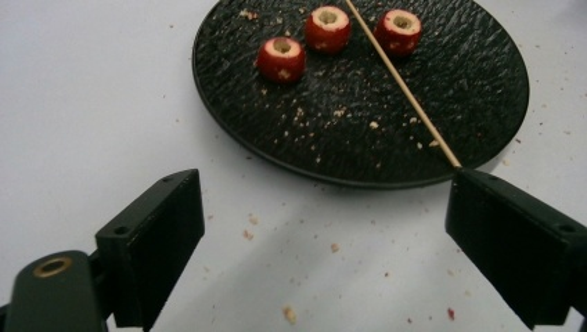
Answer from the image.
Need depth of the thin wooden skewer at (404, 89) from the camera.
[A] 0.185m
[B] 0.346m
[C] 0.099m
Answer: [A]
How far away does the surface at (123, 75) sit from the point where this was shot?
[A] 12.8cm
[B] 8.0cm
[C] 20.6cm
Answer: [C]
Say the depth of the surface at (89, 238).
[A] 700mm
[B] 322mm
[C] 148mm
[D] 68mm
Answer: [C]
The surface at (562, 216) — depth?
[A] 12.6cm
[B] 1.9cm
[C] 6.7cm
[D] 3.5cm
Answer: [C]
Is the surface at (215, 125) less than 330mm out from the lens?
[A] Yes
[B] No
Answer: [A]
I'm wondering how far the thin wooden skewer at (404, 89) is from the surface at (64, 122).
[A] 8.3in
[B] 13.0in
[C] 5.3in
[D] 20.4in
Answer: [A]
